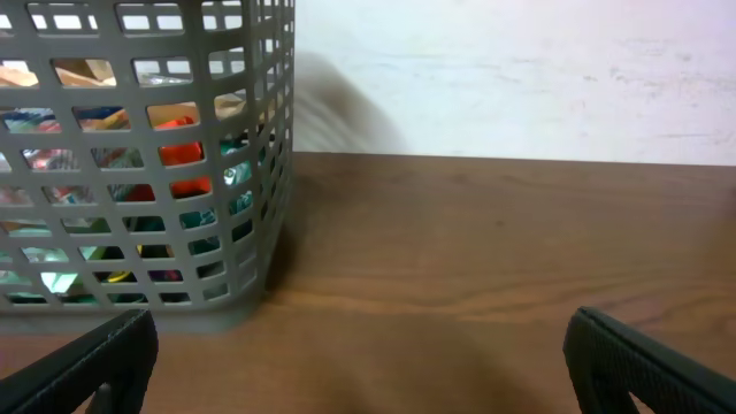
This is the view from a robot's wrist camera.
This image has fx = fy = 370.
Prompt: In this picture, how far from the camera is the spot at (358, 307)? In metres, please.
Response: Roughly 0.332 metres from the viewpoint.

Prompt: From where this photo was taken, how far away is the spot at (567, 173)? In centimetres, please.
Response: Approximately 57.0 centimetres.

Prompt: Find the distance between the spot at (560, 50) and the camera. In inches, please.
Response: 20.6 inches, roughly.

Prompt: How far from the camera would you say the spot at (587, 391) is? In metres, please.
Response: That's 0.082 metres.

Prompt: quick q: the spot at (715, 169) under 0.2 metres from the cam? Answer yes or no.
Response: No.

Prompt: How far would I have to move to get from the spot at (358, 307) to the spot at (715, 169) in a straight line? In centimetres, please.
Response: My estimate is 62.4 centimetres.

